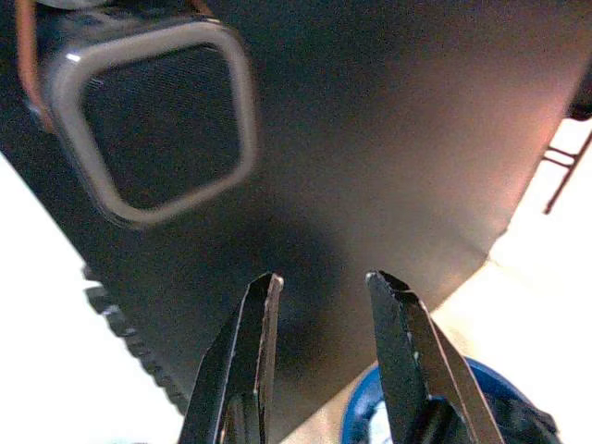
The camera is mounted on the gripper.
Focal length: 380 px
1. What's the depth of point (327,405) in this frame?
roughly 82.0 centimetres
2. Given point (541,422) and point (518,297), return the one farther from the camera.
point (518,297)
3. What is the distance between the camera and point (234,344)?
roughly 7.7 centimetres
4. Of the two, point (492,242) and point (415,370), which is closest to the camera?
point (415,370)
